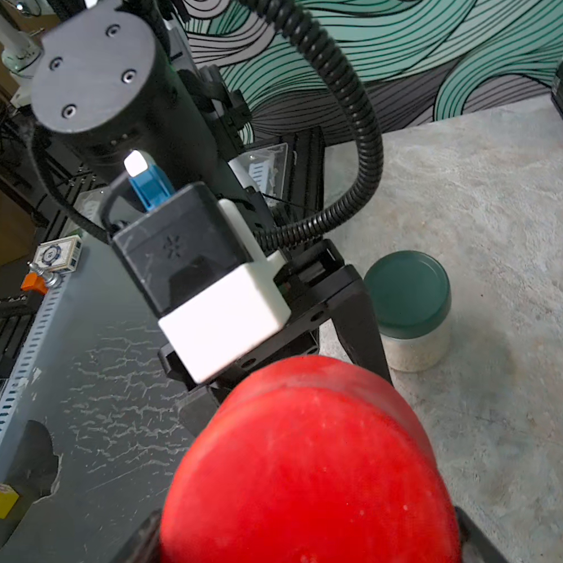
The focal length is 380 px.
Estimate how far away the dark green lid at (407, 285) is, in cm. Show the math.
Real size ≈ 8.2 cm
Edge pixels: (397, 251), (423, 335)
Size in pixels = √((423 − 397)² + (335 − 251)²) = 88 px
Depth = focal length × real size ÷ size in pixels = 380 × 8.2 ÷ 88 = 35.4 cm
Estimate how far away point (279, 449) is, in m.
0.077
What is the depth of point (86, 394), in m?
0.546
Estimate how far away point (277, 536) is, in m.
0.076
